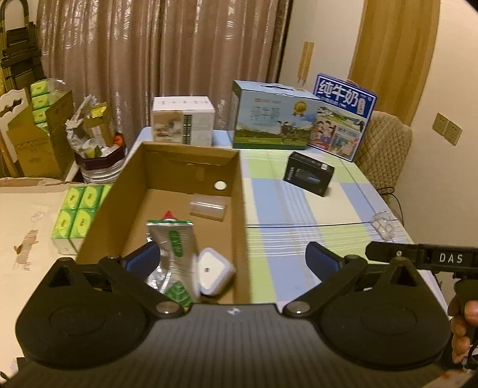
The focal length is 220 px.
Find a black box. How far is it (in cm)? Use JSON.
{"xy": [309, 176], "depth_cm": 56.5}
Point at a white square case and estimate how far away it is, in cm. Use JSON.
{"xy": [214, 268], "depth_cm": 32.0}
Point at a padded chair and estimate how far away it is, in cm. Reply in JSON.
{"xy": [385, 143], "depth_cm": 83.7}
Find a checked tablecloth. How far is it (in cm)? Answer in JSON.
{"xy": [286, 215], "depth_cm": 50.7}
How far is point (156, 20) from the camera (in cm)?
103.4
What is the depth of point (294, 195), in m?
0.570
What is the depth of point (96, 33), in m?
1.017
